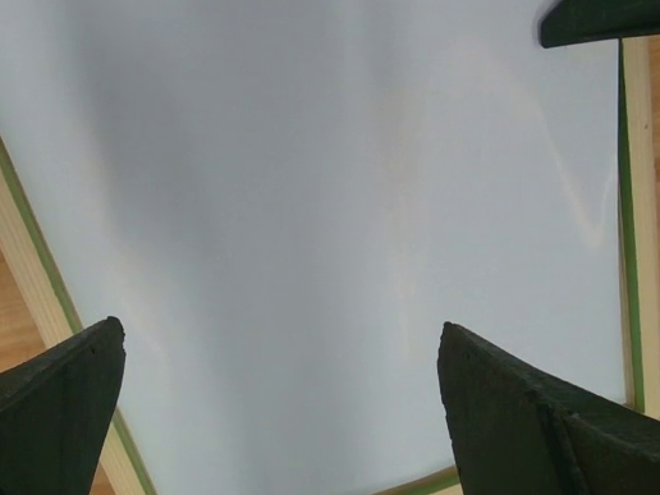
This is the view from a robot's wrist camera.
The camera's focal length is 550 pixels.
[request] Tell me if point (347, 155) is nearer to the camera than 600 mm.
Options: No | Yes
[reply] Yes
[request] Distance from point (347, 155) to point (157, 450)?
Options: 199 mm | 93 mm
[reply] 199 mm
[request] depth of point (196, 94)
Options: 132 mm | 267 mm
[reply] 267 mm
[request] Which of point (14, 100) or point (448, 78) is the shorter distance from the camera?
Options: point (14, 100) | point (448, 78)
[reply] point (14, 100)
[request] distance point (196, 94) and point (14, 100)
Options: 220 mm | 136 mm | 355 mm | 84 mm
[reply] 84 mm
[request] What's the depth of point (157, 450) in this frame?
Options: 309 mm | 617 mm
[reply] 309 mm
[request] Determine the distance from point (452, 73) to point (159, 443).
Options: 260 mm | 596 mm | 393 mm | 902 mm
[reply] 260 mm
